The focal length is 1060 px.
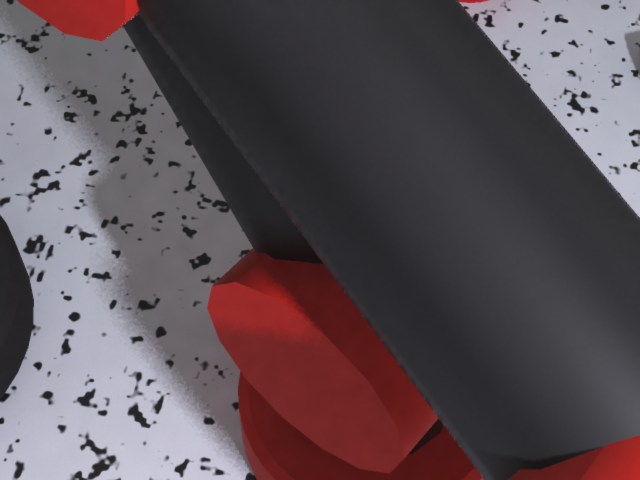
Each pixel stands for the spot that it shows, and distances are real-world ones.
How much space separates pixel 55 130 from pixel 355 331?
283mm

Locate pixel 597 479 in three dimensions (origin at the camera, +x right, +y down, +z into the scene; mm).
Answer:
(53, 46, 202)

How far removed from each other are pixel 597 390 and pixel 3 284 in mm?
303

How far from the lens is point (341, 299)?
1.026 ft

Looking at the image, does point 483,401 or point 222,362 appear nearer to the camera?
point 483,401

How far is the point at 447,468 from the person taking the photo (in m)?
0.404

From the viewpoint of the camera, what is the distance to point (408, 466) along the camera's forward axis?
15.90 inches

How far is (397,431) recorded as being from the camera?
317mm

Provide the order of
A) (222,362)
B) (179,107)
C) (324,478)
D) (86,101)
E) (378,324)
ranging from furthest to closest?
(86,101) > (222,362) > (324,478) > (179,107) > (378,324)

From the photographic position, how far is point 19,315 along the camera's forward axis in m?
0.449

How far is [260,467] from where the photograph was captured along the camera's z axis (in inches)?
16.27

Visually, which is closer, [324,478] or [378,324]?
[378,324]

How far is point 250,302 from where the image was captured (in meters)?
0.328

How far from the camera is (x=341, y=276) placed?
24.3 centimetres

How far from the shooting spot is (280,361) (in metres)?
0.344

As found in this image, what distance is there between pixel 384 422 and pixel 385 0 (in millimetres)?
138

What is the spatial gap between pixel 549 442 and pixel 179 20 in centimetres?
12.6

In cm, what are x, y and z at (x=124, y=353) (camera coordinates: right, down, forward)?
(-8.6, 5.0, 46.8)

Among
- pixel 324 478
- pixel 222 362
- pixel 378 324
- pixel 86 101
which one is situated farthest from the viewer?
pixel 86 101

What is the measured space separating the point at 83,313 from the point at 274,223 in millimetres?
192

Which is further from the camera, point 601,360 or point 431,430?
point 431,430

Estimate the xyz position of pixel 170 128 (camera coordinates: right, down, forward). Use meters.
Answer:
(-0.076, -0.057, 0.541)

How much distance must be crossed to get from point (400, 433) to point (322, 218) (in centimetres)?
10.6
